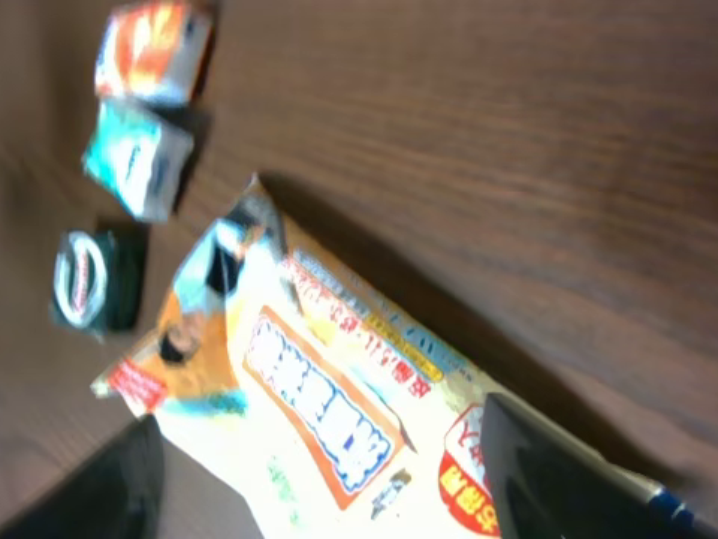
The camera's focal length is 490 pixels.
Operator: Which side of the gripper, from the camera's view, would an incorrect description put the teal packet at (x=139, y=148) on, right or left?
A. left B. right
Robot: B.
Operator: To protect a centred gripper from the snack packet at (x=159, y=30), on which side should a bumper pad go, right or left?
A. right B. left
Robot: B.
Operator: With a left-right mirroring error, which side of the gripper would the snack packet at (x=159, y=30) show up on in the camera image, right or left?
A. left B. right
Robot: B.
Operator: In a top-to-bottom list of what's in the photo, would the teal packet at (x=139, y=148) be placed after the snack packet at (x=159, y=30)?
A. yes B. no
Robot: A.
